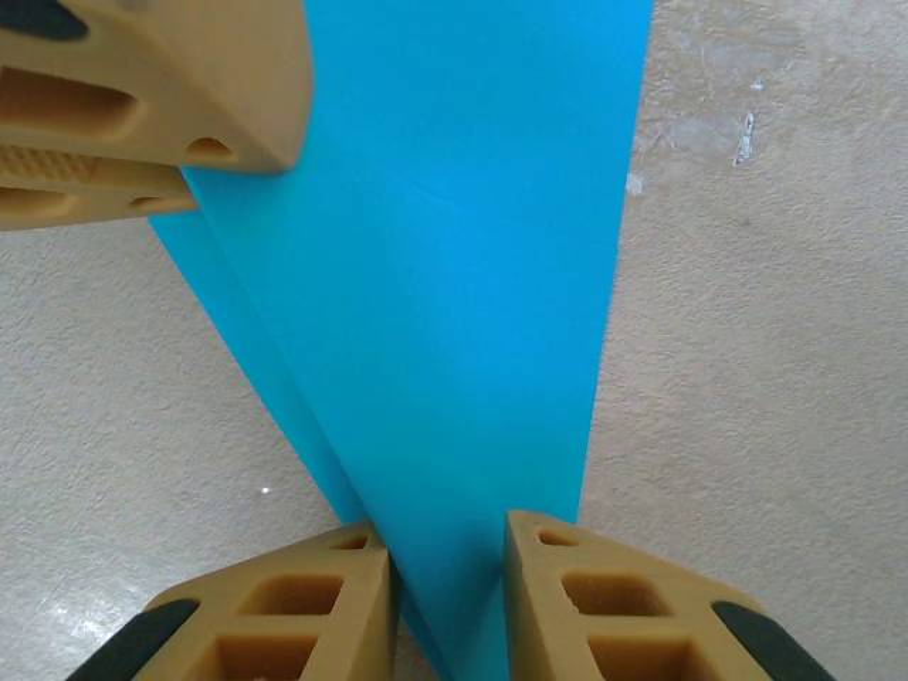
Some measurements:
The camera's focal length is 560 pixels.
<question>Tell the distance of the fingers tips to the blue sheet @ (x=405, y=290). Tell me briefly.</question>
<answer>My estimate: 4.3 cm.</answer>
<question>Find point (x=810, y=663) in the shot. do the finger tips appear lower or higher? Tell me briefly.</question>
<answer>The finger tips are higher in the shot.</answer>
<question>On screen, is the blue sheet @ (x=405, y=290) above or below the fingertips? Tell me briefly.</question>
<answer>In the 2D image, the blue sheet @ (x=405, y=290) is above the fingertips.</answer>
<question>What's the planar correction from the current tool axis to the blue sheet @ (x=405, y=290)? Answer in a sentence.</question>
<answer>It's 0.8 cm to the left and 4.1 cm up.</answer>
